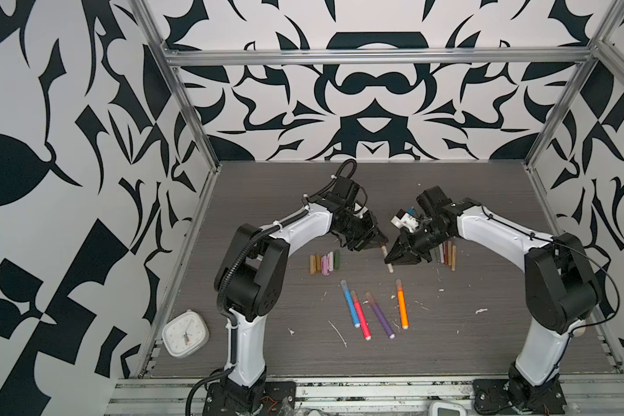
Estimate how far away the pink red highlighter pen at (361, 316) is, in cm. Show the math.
Opposite edges: (353, 292), (369, 339)
True size: about 12.4 cm
Apparent size = sqrt((369 - 353)^2 + (339 - 292)^2) = 50 px
Focal length: about 340 px
Distance = focal length * true size / apparent size = 340 * 12.4 / 50 = 84.3 cm
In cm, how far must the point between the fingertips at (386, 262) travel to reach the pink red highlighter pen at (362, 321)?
16.3
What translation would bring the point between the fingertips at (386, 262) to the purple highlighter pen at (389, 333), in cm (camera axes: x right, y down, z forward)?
0.7, 17.6, -1.4
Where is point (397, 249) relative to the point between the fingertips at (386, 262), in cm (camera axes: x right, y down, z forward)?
2.6, -3.5, -1.1
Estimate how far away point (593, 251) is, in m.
0.947
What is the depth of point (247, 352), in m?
0.593
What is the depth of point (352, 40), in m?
0.932
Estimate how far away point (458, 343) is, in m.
0.834
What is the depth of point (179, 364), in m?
0.800
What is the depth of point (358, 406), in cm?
74.3
